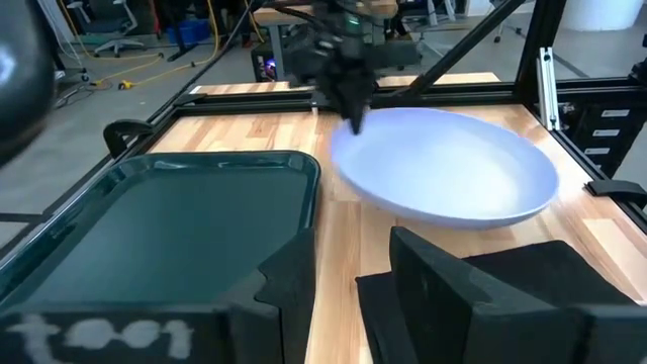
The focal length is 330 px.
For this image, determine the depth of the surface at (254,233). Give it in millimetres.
I'd say 412mm.
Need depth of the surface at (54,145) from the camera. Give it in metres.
Around 2.550m.
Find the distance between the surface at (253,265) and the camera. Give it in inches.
The surface at (253,265) sits about 14.6in away.
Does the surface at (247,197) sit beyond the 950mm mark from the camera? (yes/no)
no
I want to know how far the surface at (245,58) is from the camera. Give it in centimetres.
It's about 379.9cm away.
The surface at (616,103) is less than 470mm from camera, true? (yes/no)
no
